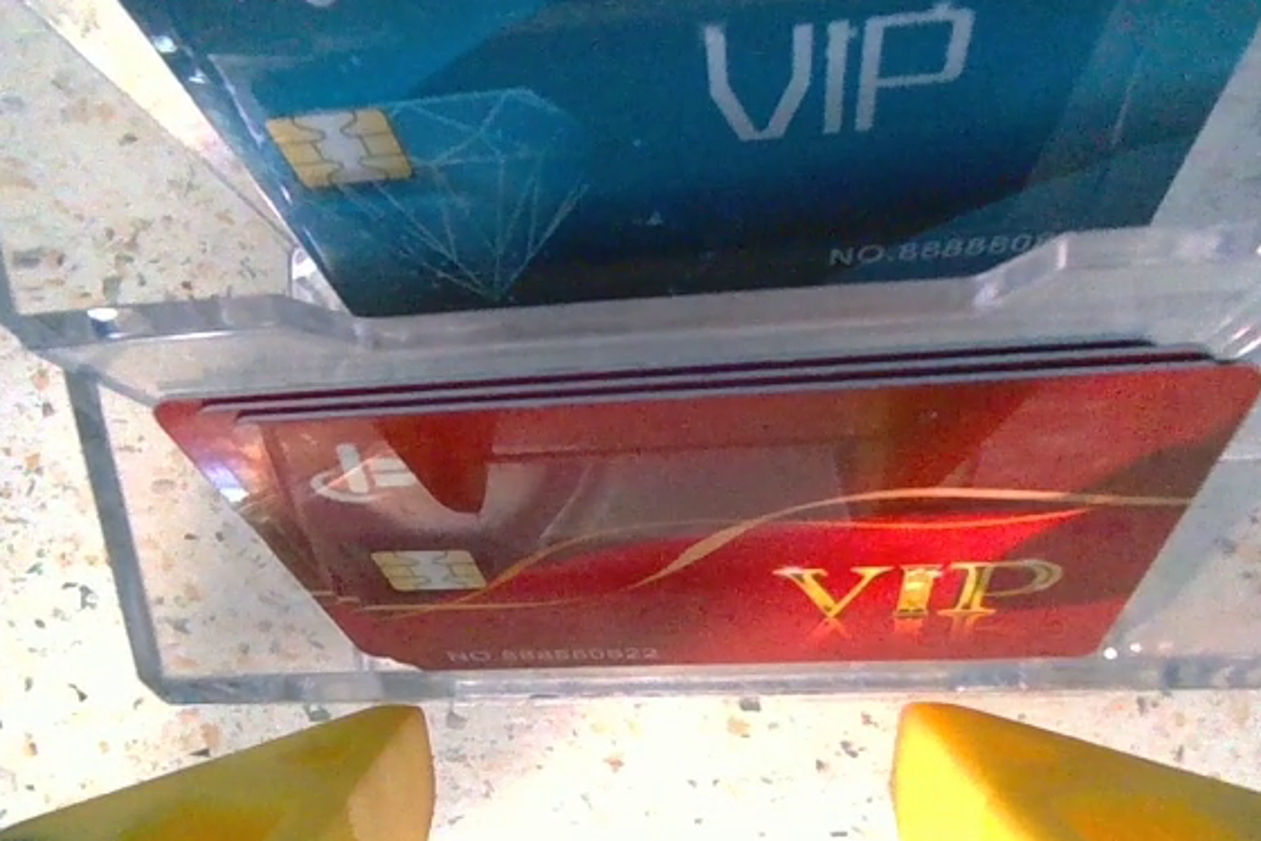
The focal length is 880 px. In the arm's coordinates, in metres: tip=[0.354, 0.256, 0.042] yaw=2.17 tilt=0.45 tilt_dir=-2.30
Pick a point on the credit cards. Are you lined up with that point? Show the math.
Credit cards: pixel (781, 540)
Going straight down, the gripper lands at: (684, 670)
Error right in the picture ≈ 0.012 m
Error up in the picture ≈ 0.023 m
Picture right, in the arm's axes = (cos(yaw), sin(yaw)) = (cos(2.17), sin(2.17)) = (-0.564, 0.826)
Picture up, in the arm's axes = (-sin(yaw), cos(yaw)) = (-0.826, -0.564)
Move = error right * picture right + error up * picture up = 0.012 * (-0.564, 0.826) + 0.023 * (-0.826, -0.564) = (-0.026, -0.003) m
New position = tip + move = (0.354, 0.256) + (-0.026, -0.003) = (0.328, 0.253) m
Length of the move = sqrt((-0.026)^2 + (-0.003)^2) = 0.026 m
Lined up (within 0.02 m)? 0.026 >= 0.02, so no
